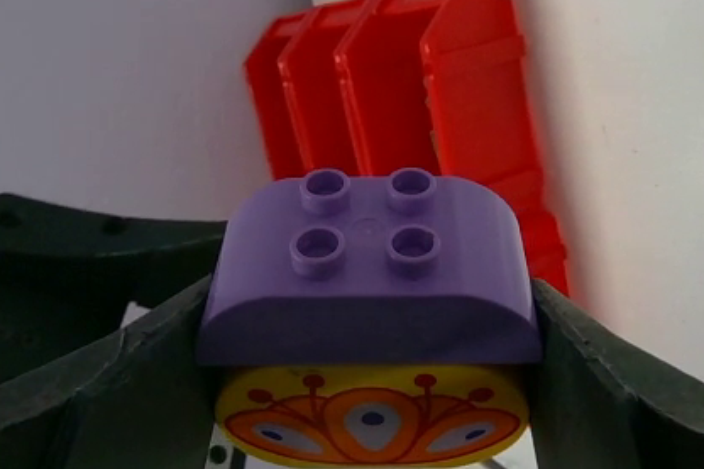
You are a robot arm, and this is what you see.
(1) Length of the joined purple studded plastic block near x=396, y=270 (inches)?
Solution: 2.2
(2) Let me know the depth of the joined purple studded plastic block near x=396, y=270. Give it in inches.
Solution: 4.5
